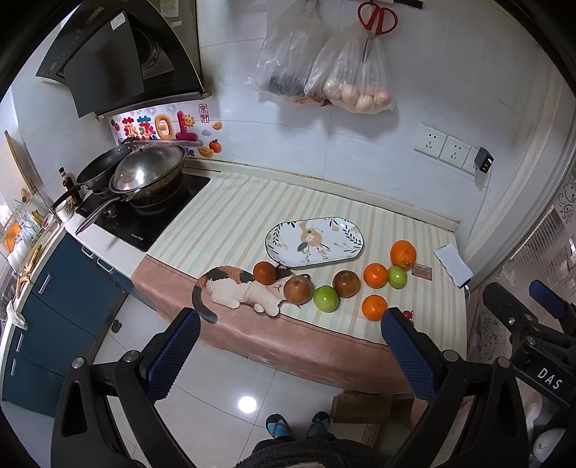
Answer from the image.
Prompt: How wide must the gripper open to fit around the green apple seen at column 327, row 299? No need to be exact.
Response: Width-wise, the green apple seen at column 327, row 299 comes in at 0.05 m.

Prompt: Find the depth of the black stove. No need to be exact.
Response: The black stove has a depth from the camera of 0.66 m.

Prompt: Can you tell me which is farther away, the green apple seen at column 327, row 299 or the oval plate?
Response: For the green apple seen at column 327, row 299 versus the oval plate, the deeper object is the oval plate.

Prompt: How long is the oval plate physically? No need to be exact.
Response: At its longest, the oval plate measures roughly 0.28 m.

